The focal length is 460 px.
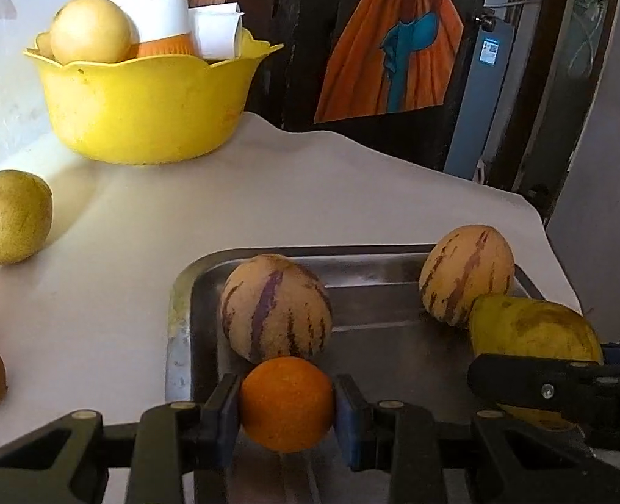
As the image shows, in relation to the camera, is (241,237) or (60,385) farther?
(241,237)

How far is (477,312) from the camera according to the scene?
19.1 cm

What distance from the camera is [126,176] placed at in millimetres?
326

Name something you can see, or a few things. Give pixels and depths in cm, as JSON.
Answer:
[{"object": "steel tray", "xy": [373, 360], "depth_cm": 20.8}, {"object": "yellow bowl", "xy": [147, 104], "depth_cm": 28.3}, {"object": "green pear", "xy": [5, 216], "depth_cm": 19.4}]

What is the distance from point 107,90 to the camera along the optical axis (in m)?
0.267

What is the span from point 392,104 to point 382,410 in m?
0.951

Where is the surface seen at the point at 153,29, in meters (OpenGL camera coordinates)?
(-0.112, 0.164, -0.289)

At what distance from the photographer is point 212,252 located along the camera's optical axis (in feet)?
0.872

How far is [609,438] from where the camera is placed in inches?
3.72

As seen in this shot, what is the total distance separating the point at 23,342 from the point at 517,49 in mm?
2344

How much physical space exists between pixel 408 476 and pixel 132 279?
19.8 centimetres

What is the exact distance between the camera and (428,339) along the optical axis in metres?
0.224

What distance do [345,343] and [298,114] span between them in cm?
59.1

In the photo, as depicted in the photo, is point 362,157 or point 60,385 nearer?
point 60,385

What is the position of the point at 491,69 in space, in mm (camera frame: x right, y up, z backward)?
(727, 732, -1603)

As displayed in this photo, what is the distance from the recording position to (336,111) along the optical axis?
82.1 centimetres

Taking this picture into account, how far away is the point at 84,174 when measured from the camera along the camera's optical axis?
319 millimetres

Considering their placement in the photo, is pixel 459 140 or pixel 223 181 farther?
pixel 459 140
